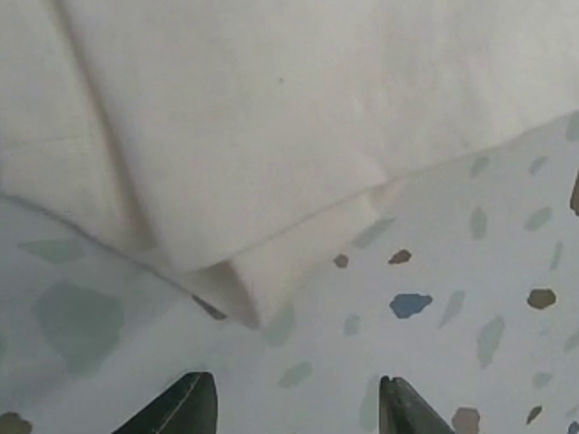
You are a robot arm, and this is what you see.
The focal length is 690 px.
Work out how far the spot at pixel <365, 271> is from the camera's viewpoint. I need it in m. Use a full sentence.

The spot at pixel <365, 271> lies at roughly 0.216 metres from the camera.

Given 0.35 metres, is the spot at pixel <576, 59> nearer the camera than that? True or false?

true

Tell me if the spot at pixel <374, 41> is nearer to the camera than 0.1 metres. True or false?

false

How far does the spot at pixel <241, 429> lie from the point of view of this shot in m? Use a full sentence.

The image puts the spot at pixel <241, 429> at a depth of 0.214 metres.

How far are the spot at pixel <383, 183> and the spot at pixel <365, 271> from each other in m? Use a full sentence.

Measured point to point, the spot at pixel <383, 183> and the spot at pixel <365, 271> are 0.030 metres apart.

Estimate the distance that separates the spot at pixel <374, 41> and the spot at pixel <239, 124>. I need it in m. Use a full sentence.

distance from the spot at pixel <374, 41> to the spot at pixel <239, 124> is roughly 0.044 metres

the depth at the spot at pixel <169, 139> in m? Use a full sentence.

By my estimate, the spot at pixel <169, 139> is 0.181 metres from the camera.

